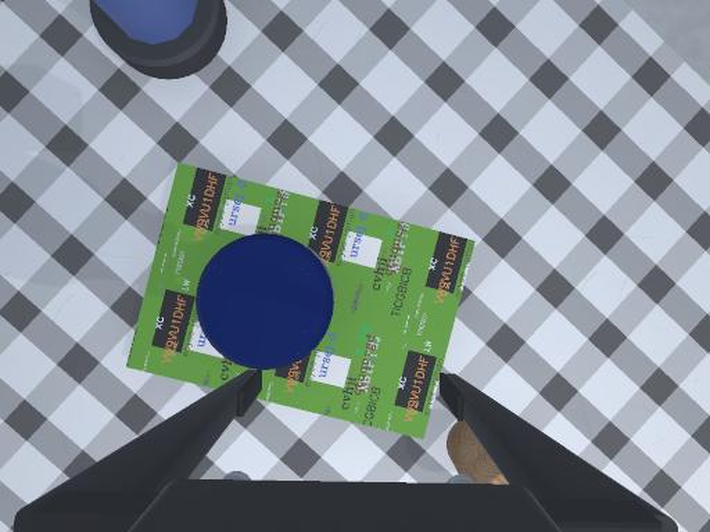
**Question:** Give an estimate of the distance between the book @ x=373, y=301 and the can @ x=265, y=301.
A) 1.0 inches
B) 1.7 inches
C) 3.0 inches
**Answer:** C)

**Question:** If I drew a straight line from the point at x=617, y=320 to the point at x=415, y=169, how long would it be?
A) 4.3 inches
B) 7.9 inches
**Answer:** B)

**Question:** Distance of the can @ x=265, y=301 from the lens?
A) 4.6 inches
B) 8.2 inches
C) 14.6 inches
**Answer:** B)

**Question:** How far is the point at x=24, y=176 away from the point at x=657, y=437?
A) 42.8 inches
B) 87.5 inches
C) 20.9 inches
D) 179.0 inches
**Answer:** C)

